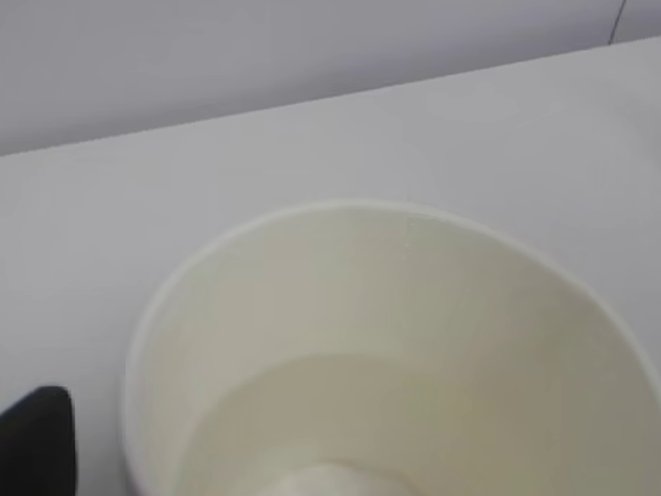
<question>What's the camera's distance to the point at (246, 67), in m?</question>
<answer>0.325m.</answer>
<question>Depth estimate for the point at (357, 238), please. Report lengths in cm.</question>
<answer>13.1cm.</answer>
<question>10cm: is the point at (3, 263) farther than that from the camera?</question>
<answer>Yes.</answer>
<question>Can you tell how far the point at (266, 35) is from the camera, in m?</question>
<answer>0.321m.</answer>
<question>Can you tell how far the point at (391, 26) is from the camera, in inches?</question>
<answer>14.1in.</answer>
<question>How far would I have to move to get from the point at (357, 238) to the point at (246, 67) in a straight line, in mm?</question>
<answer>215mm.</answer>
